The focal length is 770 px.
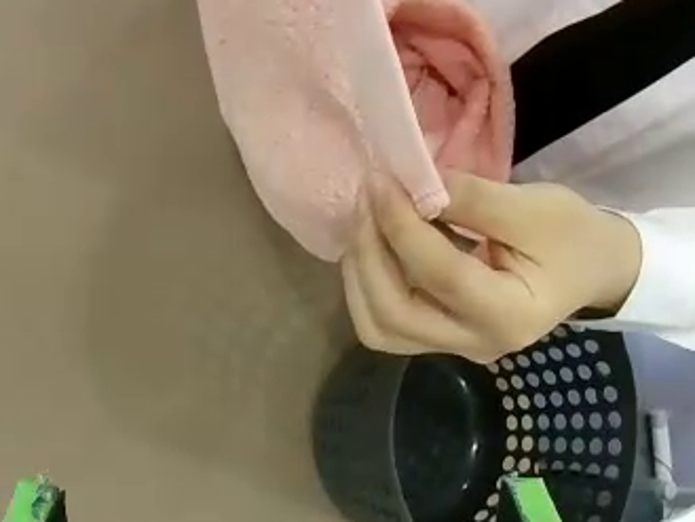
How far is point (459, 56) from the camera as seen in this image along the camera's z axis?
2.500 ft

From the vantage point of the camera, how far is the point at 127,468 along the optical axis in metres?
0.602

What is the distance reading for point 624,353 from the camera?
599 mm

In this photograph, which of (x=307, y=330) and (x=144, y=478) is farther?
(x=307, y=330)

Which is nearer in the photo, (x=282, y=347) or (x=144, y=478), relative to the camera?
(x=144, y=478)

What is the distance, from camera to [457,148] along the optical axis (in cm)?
78.9

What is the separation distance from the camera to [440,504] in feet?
2.363

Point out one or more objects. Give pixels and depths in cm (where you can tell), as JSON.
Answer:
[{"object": "basket", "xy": [463, 453], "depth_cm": 74.4}, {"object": "towel", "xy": [305, 53]}]

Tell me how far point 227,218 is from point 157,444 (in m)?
0.211

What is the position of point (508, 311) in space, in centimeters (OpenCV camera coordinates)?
(7.4, 2.3, 34.4)

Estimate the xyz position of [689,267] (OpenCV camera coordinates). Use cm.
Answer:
(19.2, 0.2, 40.0)

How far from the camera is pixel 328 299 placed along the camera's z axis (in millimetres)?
712

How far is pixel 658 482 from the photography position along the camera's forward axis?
1918 millimetres

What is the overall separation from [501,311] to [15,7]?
533 mm

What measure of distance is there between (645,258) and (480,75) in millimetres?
418

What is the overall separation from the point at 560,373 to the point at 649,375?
1.635 meters

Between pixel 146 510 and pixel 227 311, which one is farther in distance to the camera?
pixel 227 311

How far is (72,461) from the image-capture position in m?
0.584
